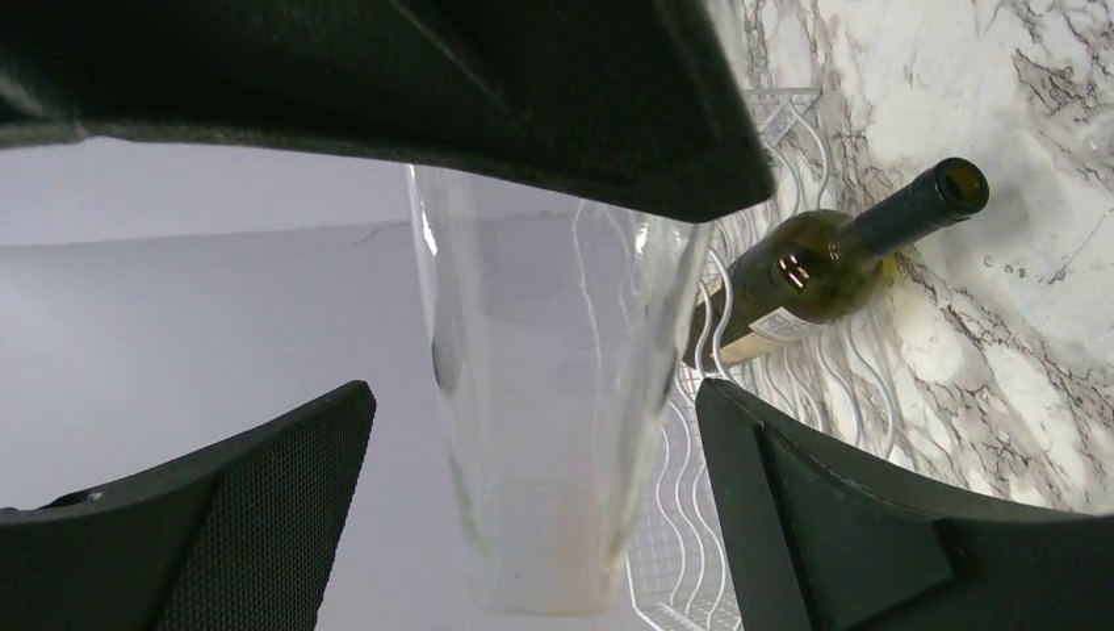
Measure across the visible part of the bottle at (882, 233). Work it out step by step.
Real span: about 17.5 cm
Opposite edges: (730, 312), (985, 181)
Span in pixels = sqrt((985 - 730)^2 + (312 - 181)^2) = 287 px
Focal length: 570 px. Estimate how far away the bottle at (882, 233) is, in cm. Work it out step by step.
Depth = focal length * real span / span in pixels = 570 * 17.5 / 287 = 34.8 cm
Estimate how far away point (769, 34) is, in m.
0.48
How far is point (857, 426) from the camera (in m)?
0.40
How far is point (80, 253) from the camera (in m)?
0.76
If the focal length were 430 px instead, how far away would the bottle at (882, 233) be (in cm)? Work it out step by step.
Depth = focal length * real span / span in pixels = 430 * 17.5 / 287 = 26.2 cm
